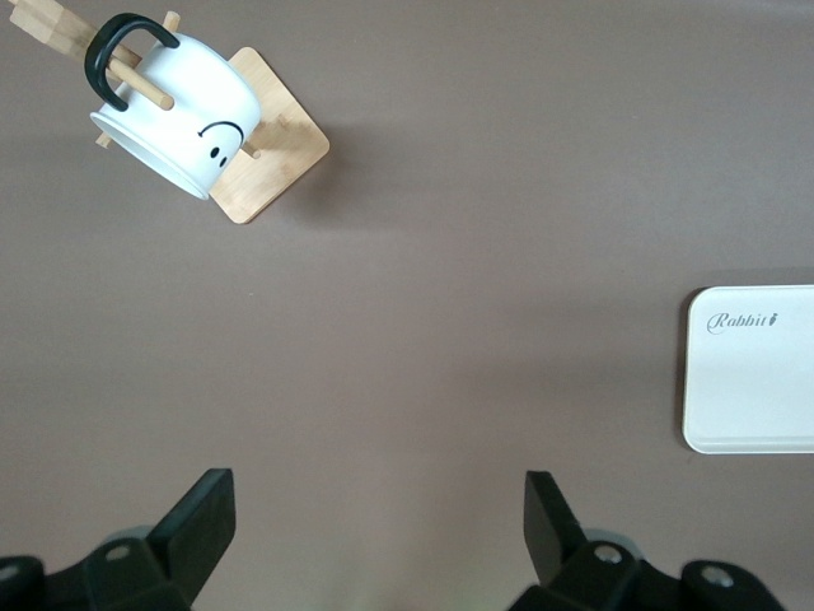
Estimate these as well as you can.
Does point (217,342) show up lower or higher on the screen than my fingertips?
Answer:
Point (217,342) is higher in the image.
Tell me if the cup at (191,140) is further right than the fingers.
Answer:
no
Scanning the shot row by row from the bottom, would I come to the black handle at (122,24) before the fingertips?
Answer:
No.
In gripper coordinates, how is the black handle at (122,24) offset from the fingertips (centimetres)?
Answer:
Move 17.3 cm to the left, 23.0 cm up and 16.6 cm forward.
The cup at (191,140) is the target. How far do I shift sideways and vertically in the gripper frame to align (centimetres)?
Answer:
The in-plane displacement from the gripper axis to the cup at (191,140) amounts to 14.7 cm to the left and 16.7 cm up.
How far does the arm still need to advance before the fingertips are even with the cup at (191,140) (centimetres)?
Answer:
About 20.1 cm along the axis.
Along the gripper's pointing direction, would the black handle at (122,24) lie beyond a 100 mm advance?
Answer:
yes
